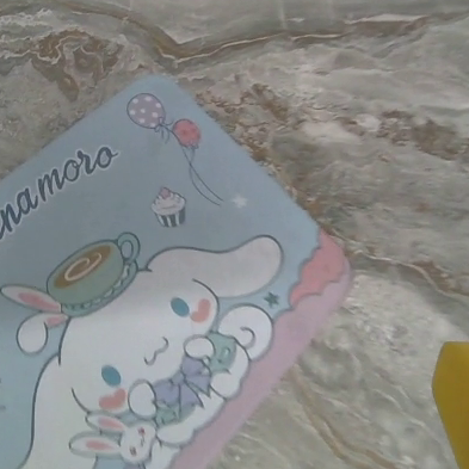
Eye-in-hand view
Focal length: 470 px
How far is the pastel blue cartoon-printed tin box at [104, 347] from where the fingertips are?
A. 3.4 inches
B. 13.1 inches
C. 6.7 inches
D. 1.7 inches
A. 3.4 inches

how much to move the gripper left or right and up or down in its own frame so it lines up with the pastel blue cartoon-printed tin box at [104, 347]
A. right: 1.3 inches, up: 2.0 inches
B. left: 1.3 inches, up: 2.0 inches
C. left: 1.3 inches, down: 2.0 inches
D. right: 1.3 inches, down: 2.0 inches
C. left: 1.3 inches, down: 2.0 inches

